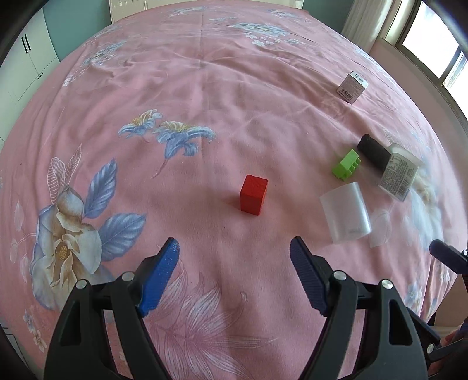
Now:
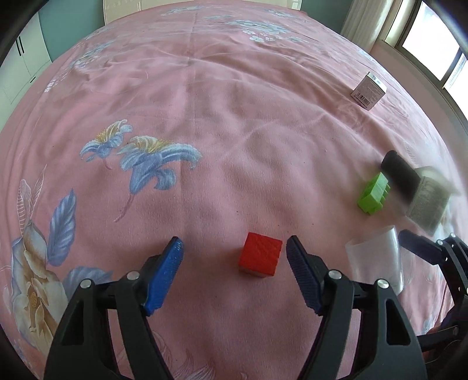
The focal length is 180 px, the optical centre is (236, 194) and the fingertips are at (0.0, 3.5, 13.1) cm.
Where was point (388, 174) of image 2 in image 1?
[362, 152]
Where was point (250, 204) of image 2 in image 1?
[249, 165]
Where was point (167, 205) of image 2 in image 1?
[192, 165]
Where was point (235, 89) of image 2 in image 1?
[239, 88]
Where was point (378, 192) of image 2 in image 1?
[348, 162]
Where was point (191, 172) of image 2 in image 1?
[209, 145]
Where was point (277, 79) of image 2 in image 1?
[273, 79]
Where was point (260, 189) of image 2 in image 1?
[256, 157]
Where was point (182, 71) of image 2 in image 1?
[197, 73]
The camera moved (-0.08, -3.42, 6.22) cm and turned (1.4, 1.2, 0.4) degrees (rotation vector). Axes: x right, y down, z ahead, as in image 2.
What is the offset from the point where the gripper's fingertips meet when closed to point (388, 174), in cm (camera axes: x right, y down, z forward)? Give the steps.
In image 1: (362, 152)
Lens distortion: too large to triangulate
Depth ≈ 16.2 cm
Right of the camera ≈ 18.9 cm
Down from the camera ≈ -2.5 cm
Offset = (right, down, depth) - fingertips = (18.9, -2.5, 16.2) - (0.0, 3.5, 13.1) = (18.9, -6.0, 3.1) cm
Between the fingers? no
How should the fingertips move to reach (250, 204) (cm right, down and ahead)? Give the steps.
In image 1: (249, 165)
Lens distortion: small
With the camera's turn undone = (249, 165) rotated by (-1.4, -1.2, -0.4) degrees = (245, 169)
Disparity in y = 169 - 204 = -35 px
Pixels from centre = 169 - 194 = -25 px
Depth = (focal length · move down - pixels from centre · move ahead) / disparity = (180 · (-3.42) - (-25) · 6.22) / (-35) = (-615.6 - (-155.5)) / (-35) = -460.1 / (-35) = 13.1 cm
Right of the camera = (x - centre x) · depth / focal length = (250 - 236) · 13.1 / 180 = 1.0 cm
Down from the camera = (y - centre y) · depth / focal length = (204 - 194) · 13.1 / 180 = 0.7 cm
Offset = (right, down, depth) - fingertips = (1.0, 0.7, 13.1) - (0.0, 3.5, 13.1) = (1.0, -2.8, 0.0) cm
Between the fingers? no
